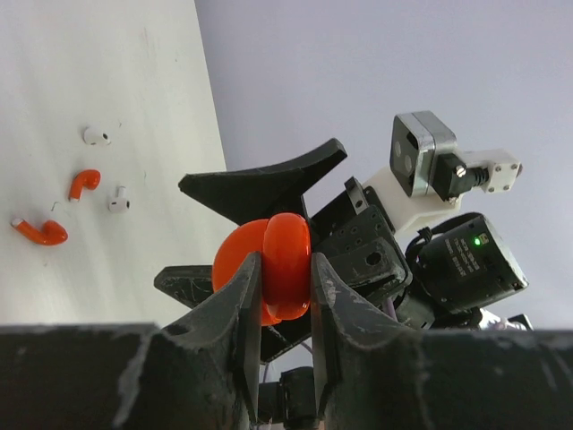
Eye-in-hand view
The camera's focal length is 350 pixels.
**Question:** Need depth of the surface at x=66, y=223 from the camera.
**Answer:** roughly 23.6 centimetres

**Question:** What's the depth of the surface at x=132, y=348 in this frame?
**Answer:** roughly 3.3 centimetres

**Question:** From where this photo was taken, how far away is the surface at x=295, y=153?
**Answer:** roughly 77.1 centimetres

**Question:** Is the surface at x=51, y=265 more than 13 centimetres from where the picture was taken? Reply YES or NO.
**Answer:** YES

